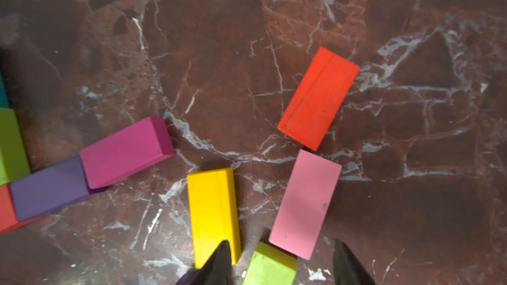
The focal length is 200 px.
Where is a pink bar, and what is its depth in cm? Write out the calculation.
Location: (306, 201)
Edges: (283, 197), (326, 212)
Apparent size = √((326 - 283)² + (212 - 197)²) = 46 px
Physical size ≈ 2.9 cm
Depth = focal length × physical size / apparent size = 200 × 2.9 / 46 = 12.6 cm
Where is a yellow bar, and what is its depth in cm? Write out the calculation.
Location: (214, 214)
Edges: (191, 220), (238, 216)
Apparent size = √((238 - 191)² + (220 - 216)²) = 47 px
Physical size ≈ 3.2 cm
Depth = focal length × physical size / apparent size = 200 × 3.2 / 47 = 13.6 cm
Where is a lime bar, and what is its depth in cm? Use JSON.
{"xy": [267, 276], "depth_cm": 13.1}
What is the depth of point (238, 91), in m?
0.15
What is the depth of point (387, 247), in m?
0.14
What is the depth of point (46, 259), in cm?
16.1
